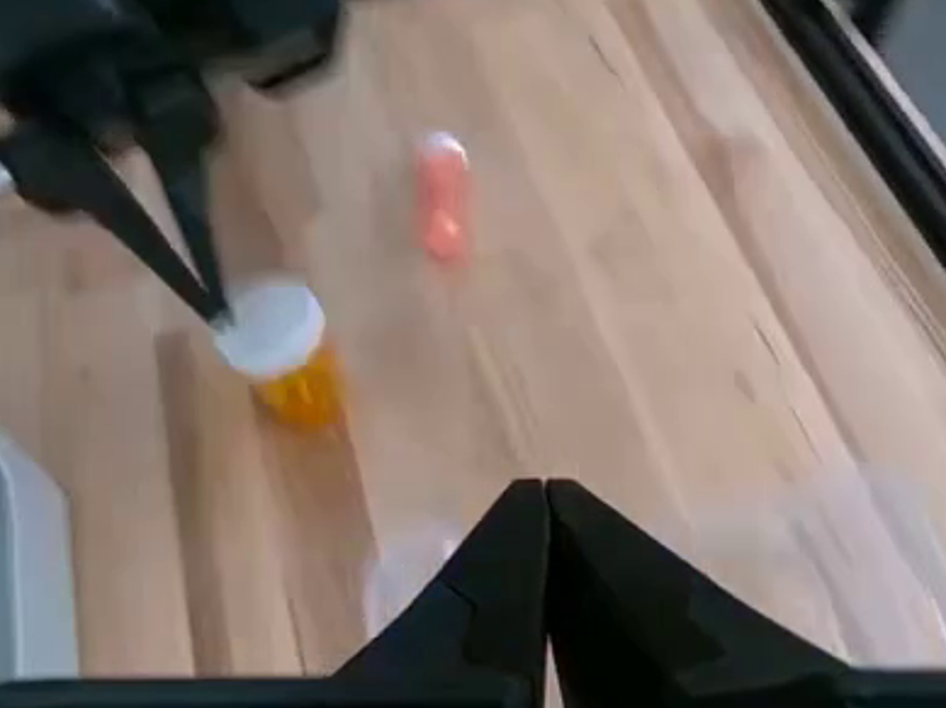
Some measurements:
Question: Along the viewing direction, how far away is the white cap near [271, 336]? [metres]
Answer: Approx. 0.320 metres.

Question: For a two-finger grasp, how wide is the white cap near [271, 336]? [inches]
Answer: Approx. 1.7 inches.

